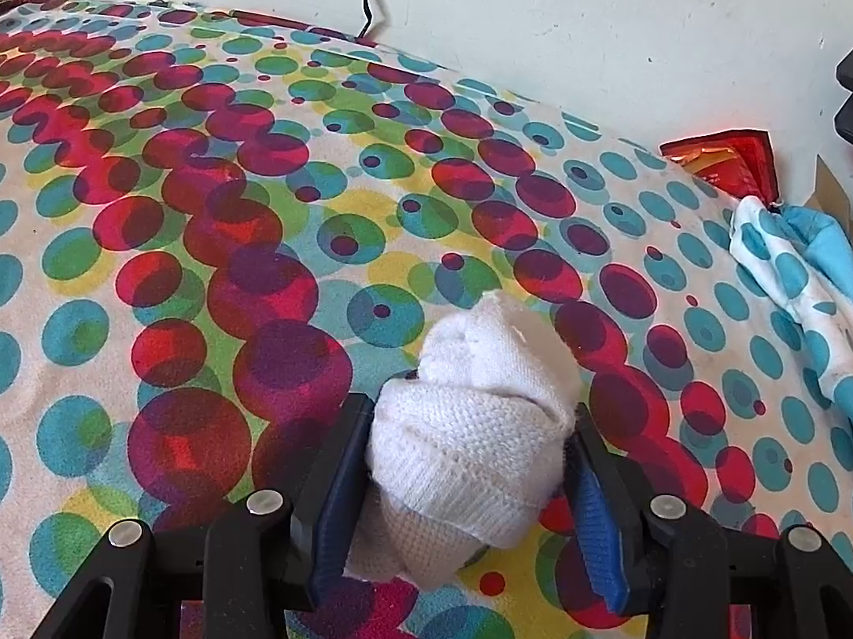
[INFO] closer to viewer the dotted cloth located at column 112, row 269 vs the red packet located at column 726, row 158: the dotted cloth
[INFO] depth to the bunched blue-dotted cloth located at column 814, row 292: 190mm
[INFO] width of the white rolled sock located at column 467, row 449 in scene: 38mm
